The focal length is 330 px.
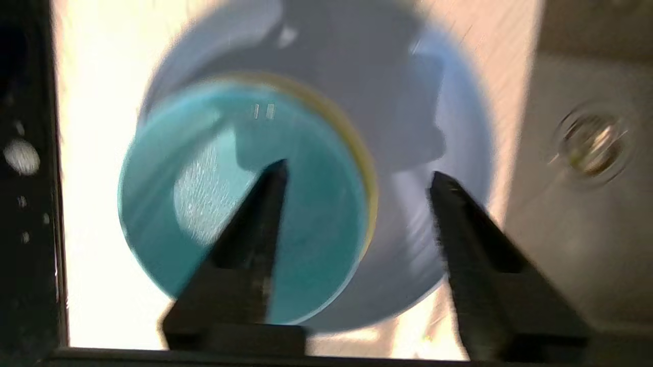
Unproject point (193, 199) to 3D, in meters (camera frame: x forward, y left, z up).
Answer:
(0.169, 0.068, -0.005)

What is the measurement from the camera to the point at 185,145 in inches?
6.28

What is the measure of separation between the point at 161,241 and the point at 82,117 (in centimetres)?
9.7

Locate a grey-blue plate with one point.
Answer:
(407, 244)

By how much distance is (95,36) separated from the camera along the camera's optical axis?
7.27 inches

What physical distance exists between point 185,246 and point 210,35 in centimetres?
11.6

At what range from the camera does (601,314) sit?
512 millimetres

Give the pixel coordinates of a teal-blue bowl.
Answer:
(301, 244)

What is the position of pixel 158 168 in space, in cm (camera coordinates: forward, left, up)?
(15.7, 8.0, 0.9)

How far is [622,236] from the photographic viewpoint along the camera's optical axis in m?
0.491

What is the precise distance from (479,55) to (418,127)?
62mm

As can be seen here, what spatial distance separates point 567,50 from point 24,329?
1.936 ft

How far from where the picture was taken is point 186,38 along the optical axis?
18.7 cm

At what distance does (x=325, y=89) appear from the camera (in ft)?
0.657

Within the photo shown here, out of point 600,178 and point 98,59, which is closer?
point 98,59

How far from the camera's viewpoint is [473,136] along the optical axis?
0.203m

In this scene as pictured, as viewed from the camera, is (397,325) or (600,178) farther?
(600,178)

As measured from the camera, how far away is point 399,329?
0.234 metres

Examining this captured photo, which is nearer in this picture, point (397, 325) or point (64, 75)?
point (64, 75)
